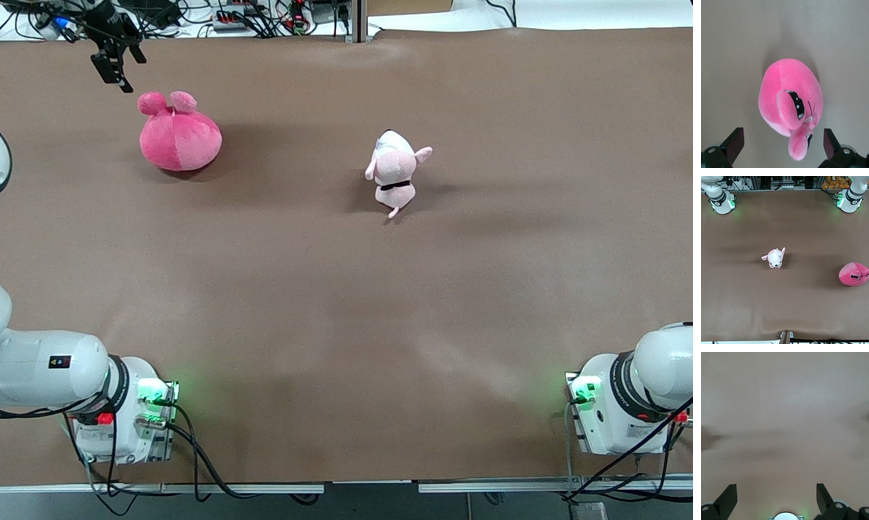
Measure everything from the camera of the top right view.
What's the along-axis gap between the gripper tips and the toy at (789,99)? Give it in cm. Tell me briefly. -> It's 3.0 cm.
gripper axis vs the toy at (789,99): inside 2 cm? -> no
